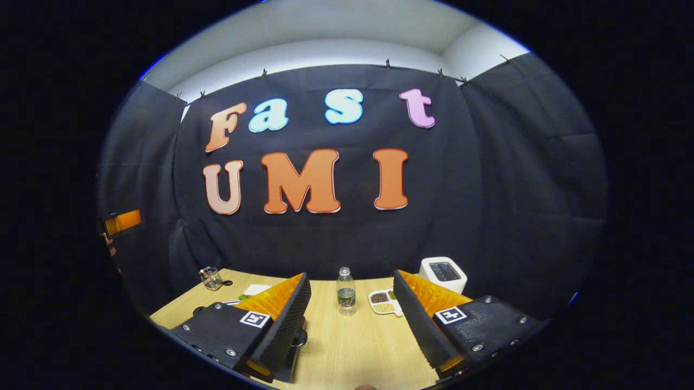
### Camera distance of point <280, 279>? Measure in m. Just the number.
0.721

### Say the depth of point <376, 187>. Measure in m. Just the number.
0.805

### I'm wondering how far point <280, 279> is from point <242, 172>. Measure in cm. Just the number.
63.9

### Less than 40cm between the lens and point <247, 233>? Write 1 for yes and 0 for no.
0

